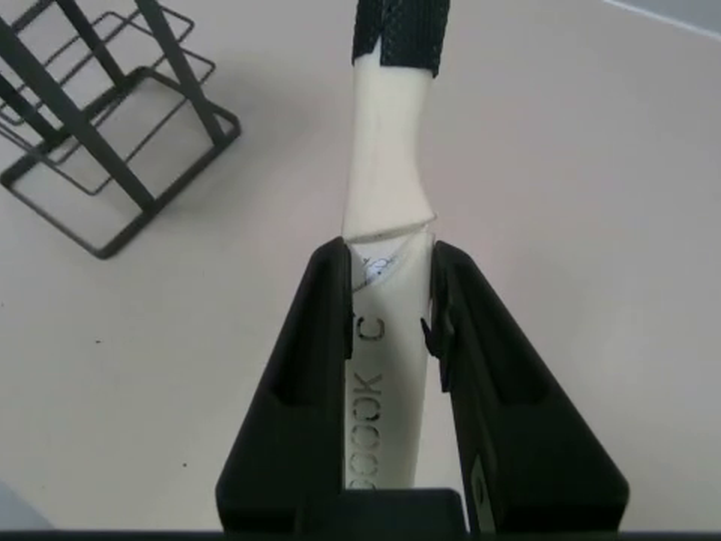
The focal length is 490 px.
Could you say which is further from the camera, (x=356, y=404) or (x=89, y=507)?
(x=89, y=507)

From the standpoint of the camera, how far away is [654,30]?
37.8cm

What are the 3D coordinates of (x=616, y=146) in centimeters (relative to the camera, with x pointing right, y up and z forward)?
(17.4, 8.4, 33.3)

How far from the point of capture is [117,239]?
1.012 ft

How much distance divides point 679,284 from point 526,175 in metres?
0.113

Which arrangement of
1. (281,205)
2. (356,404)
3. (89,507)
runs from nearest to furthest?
1. (356,404)
2. (89,507)
3. (281,205)

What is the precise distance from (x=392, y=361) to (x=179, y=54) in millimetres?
254

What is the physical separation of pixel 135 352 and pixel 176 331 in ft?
0.083

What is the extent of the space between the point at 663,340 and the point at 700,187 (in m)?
0.114

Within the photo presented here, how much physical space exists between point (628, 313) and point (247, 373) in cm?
22.2

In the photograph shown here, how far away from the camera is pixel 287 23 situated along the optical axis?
39.1 centimetres

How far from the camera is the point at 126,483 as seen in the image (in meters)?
0.253

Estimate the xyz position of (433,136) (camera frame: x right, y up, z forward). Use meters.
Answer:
(0.050, 0.093, 0.340)

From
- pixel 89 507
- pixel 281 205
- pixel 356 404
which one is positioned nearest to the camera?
pixel 356 404

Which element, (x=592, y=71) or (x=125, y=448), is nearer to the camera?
(x=125, y=448)

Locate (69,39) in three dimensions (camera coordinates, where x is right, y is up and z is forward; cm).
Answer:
(-23.4, 18.6, 38.9)

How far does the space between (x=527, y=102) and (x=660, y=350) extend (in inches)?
7.41

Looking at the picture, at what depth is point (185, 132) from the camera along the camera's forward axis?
0.344 m

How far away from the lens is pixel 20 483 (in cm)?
25.5

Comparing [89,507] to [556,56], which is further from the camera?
[556,56]

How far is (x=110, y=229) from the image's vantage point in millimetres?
315

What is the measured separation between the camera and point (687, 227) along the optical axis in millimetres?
306

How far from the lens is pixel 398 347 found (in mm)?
118
